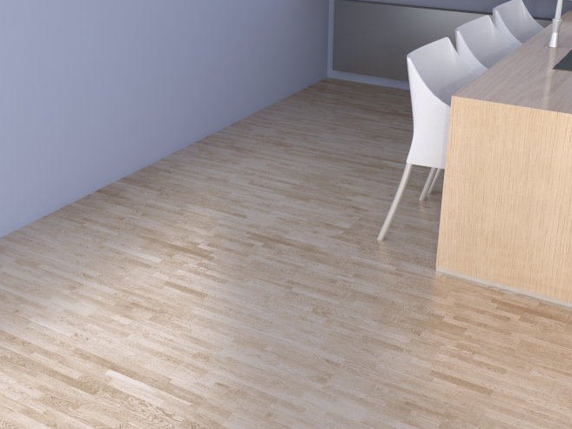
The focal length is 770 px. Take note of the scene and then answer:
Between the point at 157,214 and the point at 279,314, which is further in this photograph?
the point at 157,214

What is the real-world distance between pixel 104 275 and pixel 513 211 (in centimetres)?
157

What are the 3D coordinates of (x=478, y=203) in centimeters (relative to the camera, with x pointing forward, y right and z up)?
(288, 71, 4)

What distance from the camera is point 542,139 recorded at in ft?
8.76

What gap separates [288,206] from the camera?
362cm

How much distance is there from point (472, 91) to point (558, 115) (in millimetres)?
337

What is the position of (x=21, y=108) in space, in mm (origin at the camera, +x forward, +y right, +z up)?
(3247, -1128, 453)

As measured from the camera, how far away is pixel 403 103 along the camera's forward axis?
16.8ft

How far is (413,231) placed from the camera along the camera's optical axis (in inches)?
134

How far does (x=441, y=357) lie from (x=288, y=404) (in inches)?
22.0

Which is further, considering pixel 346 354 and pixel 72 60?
pixel 72 60

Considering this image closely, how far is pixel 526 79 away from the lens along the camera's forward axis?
117 inches

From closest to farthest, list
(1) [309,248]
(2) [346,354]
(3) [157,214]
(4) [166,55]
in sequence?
(2) [346,354]
(1) [309,248]
(3) [157,214]
(4) [166,55]

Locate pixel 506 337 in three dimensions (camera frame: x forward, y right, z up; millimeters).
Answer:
(2674, 751, -418)

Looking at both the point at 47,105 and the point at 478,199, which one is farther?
the point at 47,105

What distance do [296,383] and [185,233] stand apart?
3.72 ft

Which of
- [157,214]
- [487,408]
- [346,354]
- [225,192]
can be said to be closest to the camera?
[487,408]

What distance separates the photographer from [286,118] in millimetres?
4807

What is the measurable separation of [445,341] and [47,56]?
6.70 feet

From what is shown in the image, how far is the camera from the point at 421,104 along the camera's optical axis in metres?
3.02

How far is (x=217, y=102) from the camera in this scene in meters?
4.52

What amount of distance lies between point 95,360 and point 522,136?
1.64 meters

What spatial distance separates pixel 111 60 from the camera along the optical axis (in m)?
3.65
